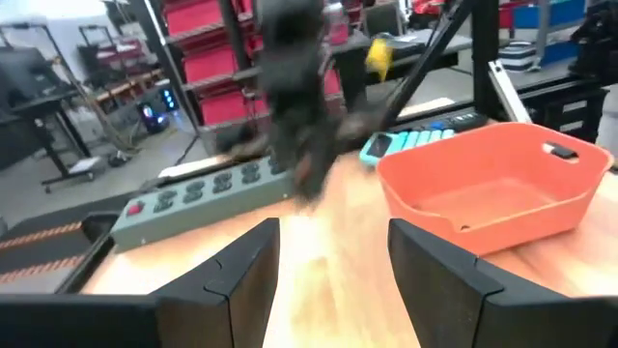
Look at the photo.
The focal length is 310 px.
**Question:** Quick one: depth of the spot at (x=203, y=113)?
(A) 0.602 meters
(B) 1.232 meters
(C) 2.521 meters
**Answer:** (C)

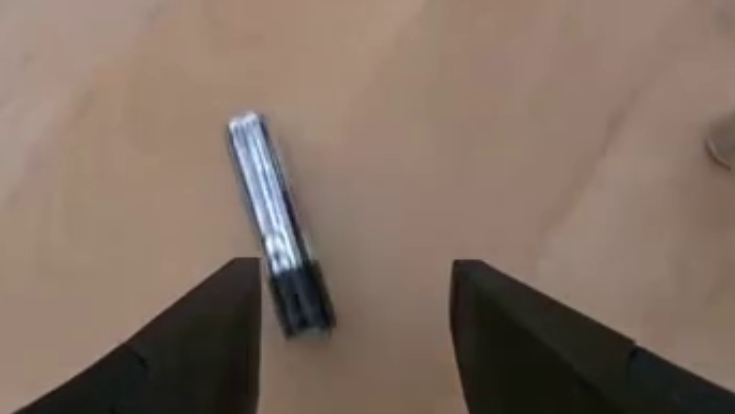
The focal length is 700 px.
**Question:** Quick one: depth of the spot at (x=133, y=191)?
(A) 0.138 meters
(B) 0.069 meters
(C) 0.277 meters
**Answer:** (A)

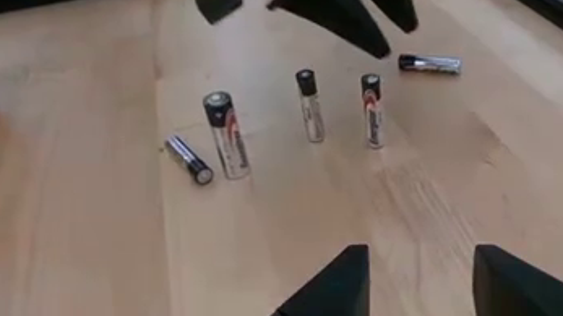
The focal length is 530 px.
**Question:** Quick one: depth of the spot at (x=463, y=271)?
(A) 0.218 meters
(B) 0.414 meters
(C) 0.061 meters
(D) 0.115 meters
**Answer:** (A)

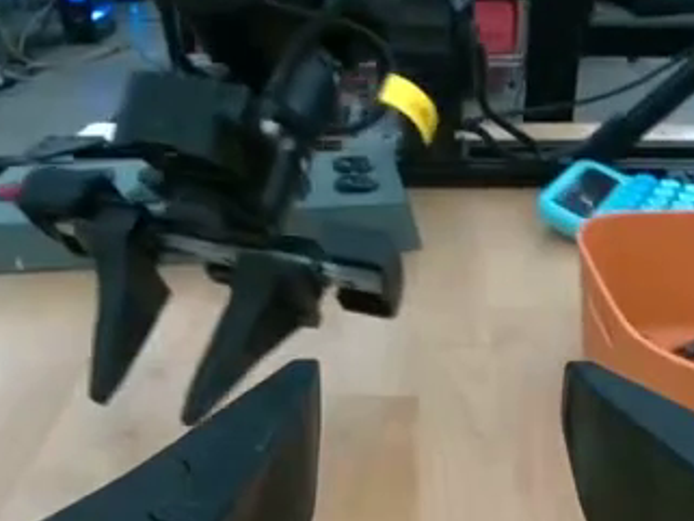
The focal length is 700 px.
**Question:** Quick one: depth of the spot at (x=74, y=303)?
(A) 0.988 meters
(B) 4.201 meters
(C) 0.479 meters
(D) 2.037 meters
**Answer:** (C)

